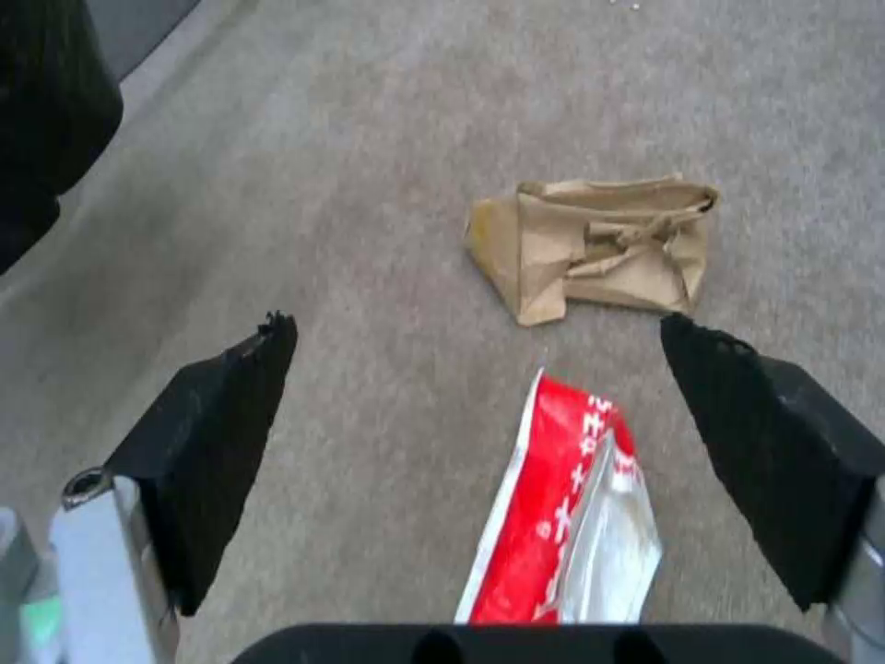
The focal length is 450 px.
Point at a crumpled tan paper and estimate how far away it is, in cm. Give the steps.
Location: (595, 244)
Opposite edges: (471, 256), (706, 247)
Size in pixels = √((706 - 471)² + (256 - 247)²) = 235 px
True size ≈ 16.8 cm
Depth = focal length · true size / size in pixels = 450 · 16.8 / 235 = 32.2 cm
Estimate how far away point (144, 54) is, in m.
0.68
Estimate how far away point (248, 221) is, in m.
0.47
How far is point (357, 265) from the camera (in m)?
0.41
